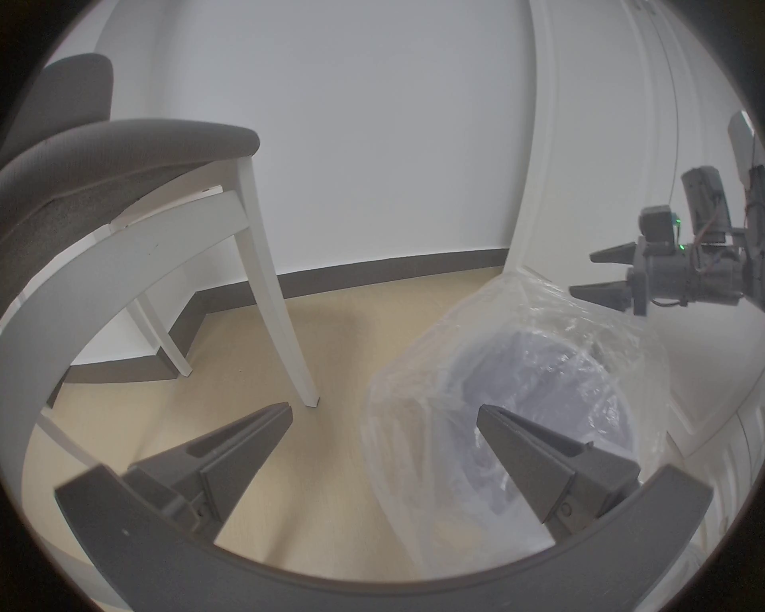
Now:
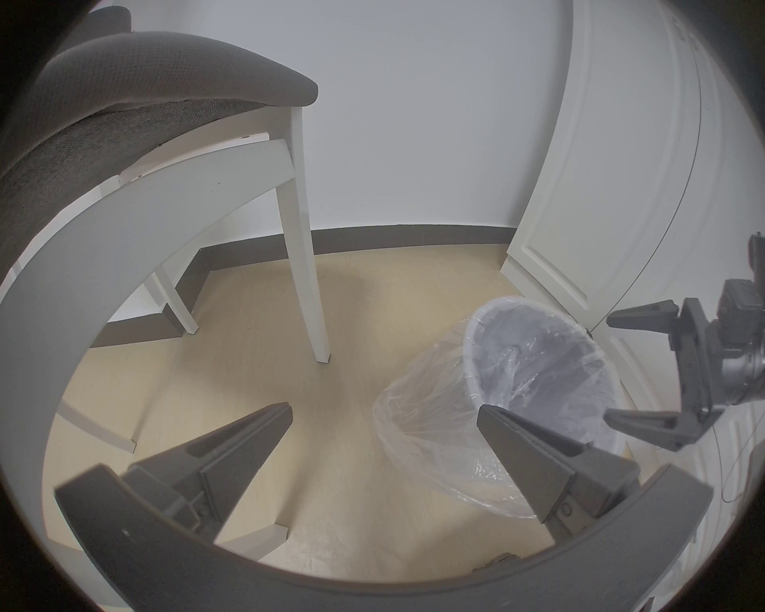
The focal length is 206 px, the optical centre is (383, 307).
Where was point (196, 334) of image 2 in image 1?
[190, 376]
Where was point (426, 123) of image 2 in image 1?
[404, 155]
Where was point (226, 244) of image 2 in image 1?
[220, 288]
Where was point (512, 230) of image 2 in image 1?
[504, 250]
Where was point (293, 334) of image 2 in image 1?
[282, 377]
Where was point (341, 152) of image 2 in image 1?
[323, 192]
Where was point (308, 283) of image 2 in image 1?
[281, 328]
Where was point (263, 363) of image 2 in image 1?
[252, 407]
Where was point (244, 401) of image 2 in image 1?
hidden
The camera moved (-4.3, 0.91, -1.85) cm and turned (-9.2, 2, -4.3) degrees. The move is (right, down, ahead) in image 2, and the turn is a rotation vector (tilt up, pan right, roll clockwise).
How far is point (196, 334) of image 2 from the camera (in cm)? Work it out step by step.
Same point in image 1: (190, 376)
Lens distortion: too large to triangulate
Depth by eye ≈ 41.7 cm
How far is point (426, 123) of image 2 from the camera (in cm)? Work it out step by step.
Same point in image 1: (404, 155)
Lens distortion: too large to triangulate
Depth by eye ≈ 48.0 cm
